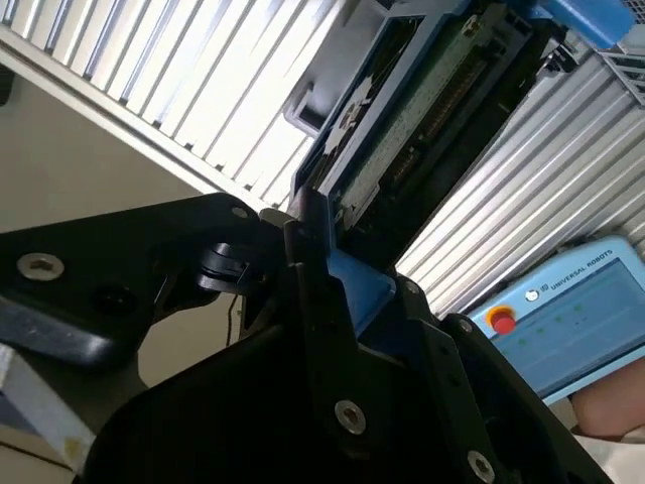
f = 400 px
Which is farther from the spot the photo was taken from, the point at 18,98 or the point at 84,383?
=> That's the point at 18,98.
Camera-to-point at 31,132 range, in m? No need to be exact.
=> 1.3 metres, roughly.
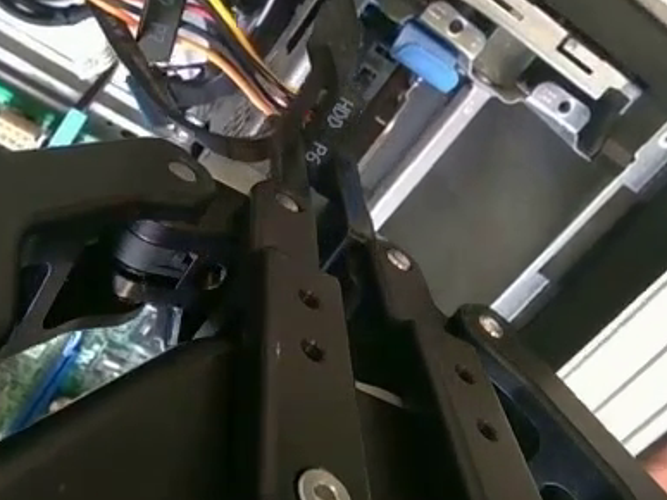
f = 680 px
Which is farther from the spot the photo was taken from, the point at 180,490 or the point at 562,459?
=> That's the point at 562,459.
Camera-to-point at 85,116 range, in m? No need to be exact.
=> 0.3 metres, roughly.
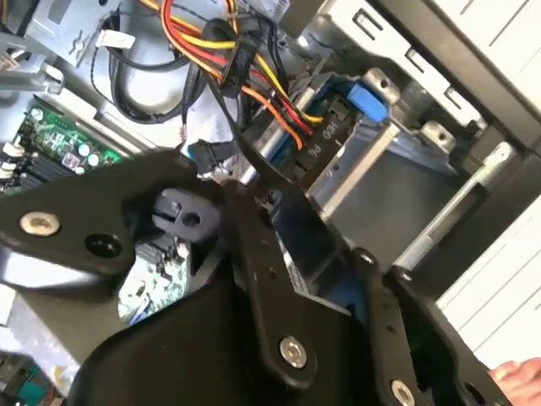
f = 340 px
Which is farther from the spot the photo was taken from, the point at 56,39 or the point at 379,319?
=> That's the point at 56,39.
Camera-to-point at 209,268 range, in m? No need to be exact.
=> 0.1 metres, roughly.
